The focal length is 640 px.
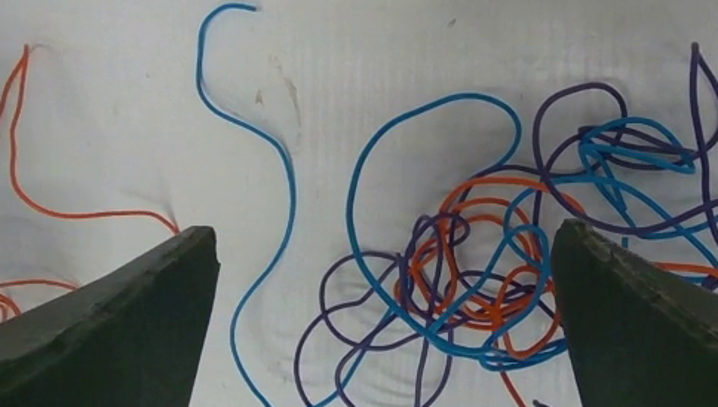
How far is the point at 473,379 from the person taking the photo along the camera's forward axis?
0.246m

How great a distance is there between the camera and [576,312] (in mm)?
132

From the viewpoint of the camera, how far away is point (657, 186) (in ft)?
0.676

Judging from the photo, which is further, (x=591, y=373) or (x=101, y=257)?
(x=101, y=257)

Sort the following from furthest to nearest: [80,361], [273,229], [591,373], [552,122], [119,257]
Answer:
1. [119,257]
2. [273,229]
3. [552,122]
4. [591,373]
5. [80,361]

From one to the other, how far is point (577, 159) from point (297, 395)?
154 millimetres

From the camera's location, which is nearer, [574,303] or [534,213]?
[574,303]

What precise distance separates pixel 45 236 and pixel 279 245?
13.8 cm

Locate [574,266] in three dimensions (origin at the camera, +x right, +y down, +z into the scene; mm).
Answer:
(44, 13, 131)

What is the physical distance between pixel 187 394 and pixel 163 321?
0.89 inches

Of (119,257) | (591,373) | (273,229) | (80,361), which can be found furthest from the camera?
(119,257)

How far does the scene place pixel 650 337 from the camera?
0.095m

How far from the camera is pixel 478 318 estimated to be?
23.9cm

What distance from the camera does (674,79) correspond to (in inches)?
7.81

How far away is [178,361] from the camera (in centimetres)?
12.5

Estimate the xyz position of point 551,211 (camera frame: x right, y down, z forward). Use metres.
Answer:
(0.066, 0.002, 0.222)

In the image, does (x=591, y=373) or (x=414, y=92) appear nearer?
(x=591, y=373)

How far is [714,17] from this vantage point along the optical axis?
19.0cm

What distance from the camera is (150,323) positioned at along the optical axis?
0.363 ft

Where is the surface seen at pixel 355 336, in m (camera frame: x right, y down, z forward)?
(-0.002, 0.053, 0.264)

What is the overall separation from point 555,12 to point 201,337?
15.3 centimetres

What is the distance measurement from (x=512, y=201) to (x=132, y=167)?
0.175m

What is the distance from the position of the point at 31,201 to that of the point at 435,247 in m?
0.214
